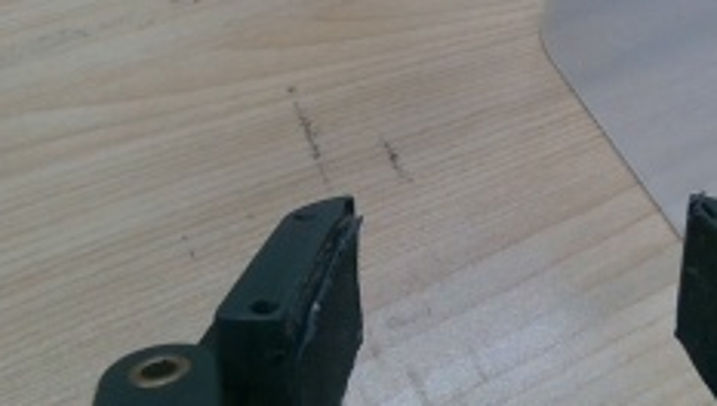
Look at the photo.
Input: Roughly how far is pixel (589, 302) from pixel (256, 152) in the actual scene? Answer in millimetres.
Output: 108 mm
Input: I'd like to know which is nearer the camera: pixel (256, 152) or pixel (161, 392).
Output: Pixel (161, 392)
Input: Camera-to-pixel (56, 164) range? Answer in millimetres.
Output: 214 mm
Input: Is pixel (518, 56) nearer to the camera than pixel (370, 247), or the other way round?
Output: Pixel (370, 247)
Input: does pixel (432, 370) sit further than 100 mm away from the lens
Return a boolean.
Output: True
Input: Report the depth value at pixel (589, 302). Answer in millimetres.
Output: 176 mm
